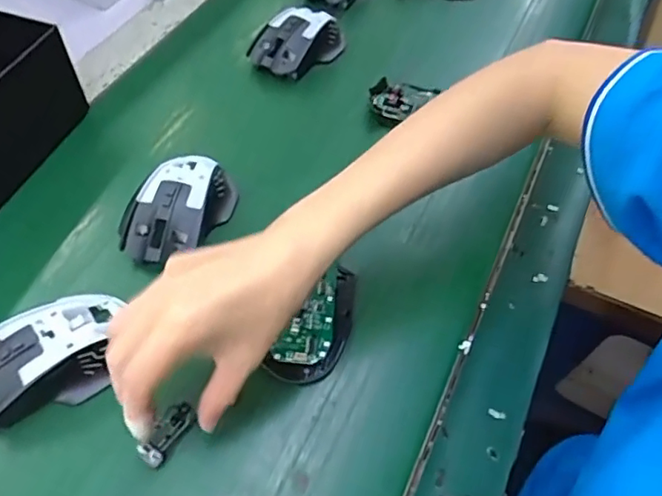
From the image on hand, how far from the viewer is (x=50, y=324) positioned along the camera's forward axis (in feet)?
1.180

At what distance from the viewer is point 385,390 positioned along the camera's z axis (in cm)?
47.1

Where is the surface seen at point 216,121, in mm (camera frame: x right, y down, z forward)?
(-145, -160, 710)

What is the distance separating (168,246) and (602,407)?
1.068 m

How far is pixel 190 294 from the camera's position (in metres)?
0.292

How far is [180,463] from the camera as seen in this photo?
1.116 feet

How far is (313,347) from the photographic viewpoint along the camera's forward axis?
15.13 inches

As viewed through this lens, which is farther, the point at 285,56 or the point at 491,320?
the point at 285,56

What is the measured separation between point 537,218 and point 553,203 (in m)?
0.021

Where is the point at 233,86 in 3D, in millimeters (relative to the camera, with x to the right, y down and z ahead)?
(-118, -194, 675)

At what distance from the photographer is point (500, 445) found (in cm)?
36.0

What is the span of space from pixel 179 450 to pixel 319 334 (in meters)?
0.118

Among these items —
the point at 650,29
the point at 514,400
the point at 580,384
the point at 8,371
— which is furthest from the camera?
the point at 580,384

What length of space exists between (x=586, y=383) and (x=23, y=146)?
1.151 meters

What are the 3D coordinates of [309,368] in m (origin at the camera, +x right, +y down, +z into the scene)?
(-0.015, 0.082, 0.379)

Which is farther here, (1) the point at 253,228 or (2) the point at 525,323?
(1) the point at 253,228

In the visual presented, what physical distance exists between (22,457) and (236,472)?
0.144m

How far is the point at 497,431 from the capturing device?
1.200ft

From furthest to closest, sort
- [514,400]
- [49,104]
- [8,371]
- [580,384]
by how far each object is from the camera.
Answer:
[580,384]
[49,104]
[514,400]
[8,371]

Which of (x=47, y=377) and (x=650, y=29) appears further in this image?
(x=650, y=29)

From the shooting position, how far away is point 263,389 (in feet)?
1.210

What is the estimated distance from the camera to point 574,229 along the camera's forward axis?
464mm

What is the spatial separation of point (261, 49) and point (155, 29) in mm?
137
